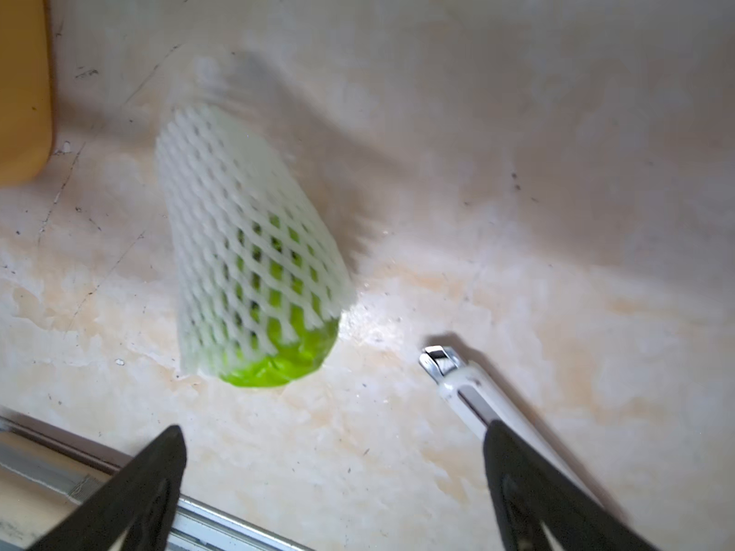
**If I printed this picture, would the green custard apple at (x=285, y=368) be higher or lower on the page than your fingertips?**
higher

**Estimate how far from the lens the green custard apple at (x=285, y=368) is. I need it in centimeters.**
12.3 centimetres

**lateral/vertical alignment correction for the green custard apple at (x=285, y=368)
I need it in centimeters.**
left: 1.8 centimetres / up: 0.1 centimetres

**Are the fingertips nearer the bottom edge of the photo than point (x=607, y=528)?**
no

